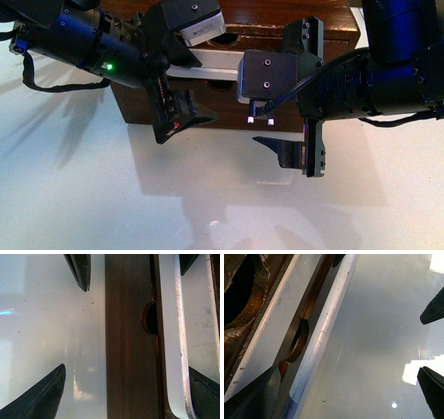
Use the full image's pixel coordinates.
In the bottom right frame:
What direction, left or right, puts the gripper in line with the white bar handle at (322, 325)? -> left
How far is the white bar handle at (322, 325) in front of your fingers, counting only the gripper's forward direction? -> 11 mm
